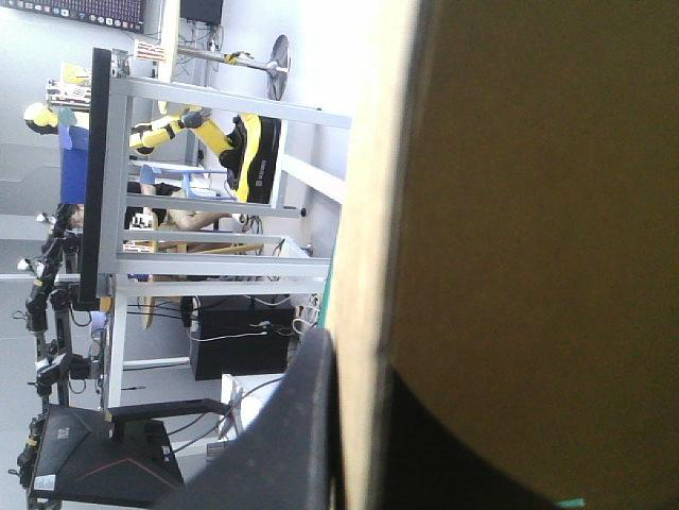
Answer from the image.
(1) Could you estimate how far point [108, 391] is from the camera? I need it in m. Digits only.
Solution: 2.16
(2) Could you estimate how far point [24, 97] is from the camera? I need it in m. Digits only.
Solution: 4.52
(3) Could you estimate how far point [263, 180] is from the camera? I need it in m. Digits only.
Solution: 3.48
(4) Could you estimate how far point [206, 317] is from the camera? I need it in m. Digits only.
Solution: 2.53
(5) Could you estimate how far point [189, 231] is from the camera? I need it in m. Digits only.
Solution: 3.62
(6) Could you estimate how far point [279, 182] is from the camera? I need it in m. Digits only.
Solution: 3.37
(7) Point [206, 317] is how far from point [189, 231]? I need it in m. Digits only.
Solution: 1.23
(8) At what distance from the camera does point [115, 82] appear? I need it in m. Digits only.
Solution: 1.60
